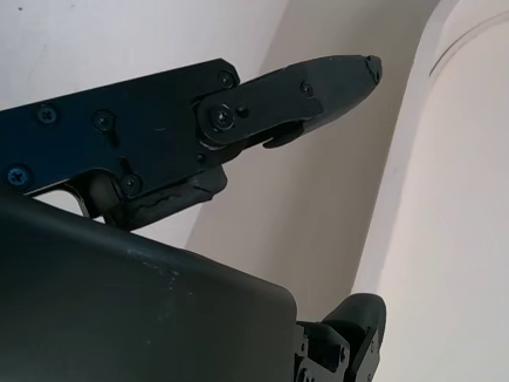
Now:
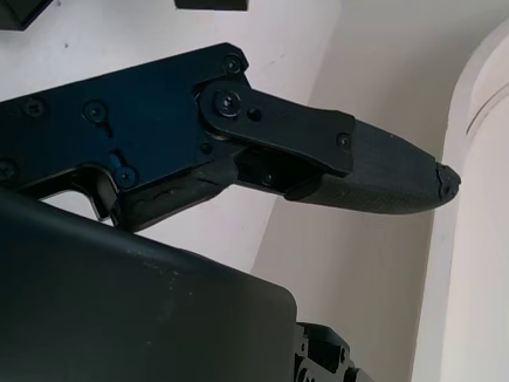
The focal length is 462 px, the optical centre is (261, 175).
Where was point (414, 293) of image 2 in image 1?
[363, 221]
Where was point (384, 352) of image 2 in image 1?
[330, 272]
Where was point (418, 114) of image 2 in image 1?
[387, 48]
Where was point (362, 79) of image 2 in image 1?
[336, 6]
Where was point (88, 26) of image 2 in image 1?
out of view
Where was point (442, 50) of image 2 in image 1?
out of view
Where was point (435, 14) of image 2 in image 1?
out of view
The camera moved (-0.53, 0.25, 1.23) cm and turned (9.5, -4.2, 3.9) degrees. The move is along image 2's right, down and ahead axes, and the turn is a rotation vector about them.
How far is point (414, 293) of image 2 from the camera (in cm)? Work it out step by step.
Match in image 1: (363, 221)
Lens distortion: small
With the camera's turn undone = (363, 221) rotated by (-9.5, 4.2, -3.9) degrees = (409, 293)
Shift in x = 409 − 414 = -5 px, too small to triangulate
Depth ≈ 73.0 cm
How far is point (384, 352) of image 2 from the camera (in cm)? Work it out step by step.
Match in image 1: (330, 272)
Lens distortion: small
With the camera's turn undone = (330, 272) rotated by (-9.5, 4.2, -3.9) degrees = (379, 351)
Shift in x = 379 − 384 = -5 px, too small to triangulate
Depth ≈ 69.8 cm
